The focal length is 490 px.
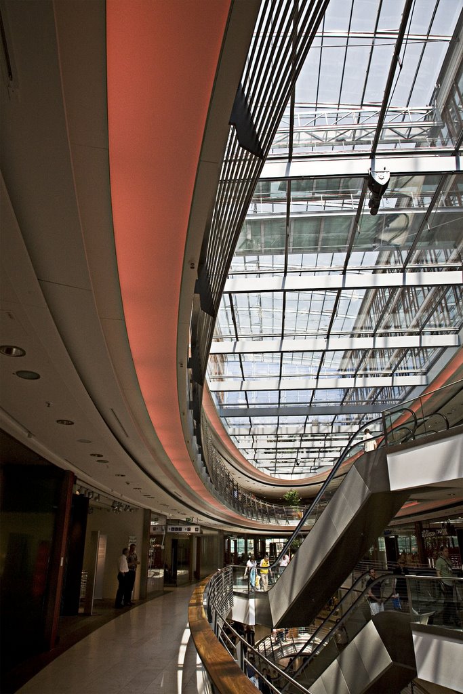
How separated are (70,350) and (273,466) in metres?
31.8

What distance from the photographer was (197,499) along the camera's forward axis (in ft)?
52.5

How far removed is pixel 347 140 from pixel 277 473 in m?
31.0

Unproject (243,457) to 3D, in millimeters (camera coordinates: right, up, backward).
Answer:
(623, -5992, -26562)

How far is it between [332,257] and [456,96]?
4.04 metres

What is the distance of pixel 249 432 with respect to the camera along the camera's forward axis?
23.3 metres

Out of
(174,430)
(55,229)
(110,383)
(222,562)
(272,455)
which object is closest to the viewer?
(55,229)

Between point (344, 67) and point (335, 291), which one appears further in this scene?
point (335, 291)

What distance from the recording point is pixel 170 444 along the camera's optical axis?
27.7 ft

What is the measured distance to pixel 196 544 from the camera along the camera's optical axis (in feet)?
91.9

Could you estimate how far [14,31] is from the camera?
1.57m

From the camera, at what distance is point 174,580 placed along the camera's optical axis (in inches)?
963

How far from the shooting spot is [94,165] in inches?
90.7

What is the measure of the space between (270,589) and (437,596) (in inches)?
191

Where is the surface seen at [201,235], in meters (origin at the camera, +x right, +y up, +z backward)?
(-0.19, 0.72, -3.16)

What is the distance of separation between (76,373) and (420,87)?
7.27 meters

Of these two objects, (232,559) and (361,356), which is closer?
(361,356)

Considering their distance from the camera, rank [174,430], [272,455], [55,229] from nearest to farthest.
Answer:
[55,229] → [174,430] → [272,455]

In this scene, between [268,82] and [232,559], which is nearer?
[268,82]

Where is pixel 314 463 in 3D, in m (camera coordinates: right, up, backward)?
(5.62, -7.95, -33.41)

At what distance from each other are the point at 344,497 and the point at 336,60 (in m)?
7.28

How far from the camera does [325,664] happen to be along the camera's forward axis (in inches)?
419

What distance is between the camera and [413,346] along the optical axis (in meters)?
13.6
